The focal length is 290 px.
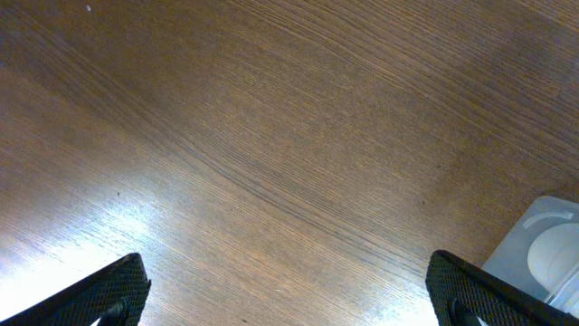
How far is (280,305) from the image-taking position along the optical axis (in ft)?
1.096

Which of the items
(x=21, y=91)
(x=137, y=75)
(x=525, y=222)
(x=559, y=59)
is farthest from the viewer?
(x=21, y=91)

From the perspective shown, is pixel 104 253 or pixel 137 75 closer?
pixel 137 75

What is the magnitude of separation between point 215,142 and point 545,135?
317 millimetres

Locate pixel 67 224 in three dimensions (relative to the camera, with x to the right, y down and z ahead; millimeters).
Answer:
(-277, 75, 360)

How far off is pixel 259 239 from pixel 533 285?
27.7cm

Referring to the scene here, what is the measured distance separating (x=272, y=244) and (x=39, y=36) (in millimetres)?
347

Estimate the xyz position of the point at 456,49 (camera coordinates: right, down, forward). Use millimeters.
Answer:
(151, -104, 265)

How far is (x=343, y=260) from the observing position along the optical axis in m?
0.314

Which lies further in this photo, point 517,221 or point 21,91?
point 21,91

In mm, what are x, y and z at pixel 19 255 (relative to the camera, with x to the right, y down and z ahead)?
(-354, 120, 380)

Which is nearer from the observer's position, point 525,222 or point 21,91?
point 525,222

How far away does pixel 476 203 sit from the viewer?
284 millimetres

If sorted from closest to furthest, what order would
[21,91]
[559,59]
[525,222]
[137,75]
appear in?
1. [559,59]
2. [525,222]
3. [137,75]
4. [21,91]

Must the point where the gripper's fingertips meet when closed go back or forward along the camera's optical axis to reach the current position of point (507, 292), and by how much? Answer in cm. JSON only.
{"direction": "back", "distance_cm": 2.9}

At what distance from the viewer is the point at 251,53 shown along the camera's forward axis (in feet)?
0.962

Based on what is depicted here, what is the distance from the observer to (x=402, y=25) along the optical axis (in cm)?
26.9

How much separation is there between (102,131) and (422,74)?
34.5 centimetres

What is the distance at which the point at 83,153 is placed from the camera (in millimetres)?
340

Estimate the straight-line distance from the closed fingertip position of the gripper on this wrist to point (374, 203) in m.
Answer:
0.221

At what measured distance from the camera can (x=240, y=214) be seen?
0.323 meters

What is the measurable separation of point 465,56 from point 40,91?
45.3 centimetres

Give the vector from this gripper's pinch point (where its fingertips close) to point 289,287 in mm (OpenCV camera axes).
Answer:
(-1, 105, 234)

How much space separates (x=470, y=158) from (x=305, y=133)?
161mm

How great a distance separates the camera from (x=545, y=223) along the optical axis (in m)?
0.275

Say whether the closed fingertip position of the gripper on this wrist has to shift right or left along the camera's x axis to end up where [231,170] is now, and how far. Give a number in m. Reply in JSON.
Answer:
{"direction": "left", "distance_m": 0.063}

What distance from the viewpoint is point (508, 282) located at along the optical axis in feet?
0.944
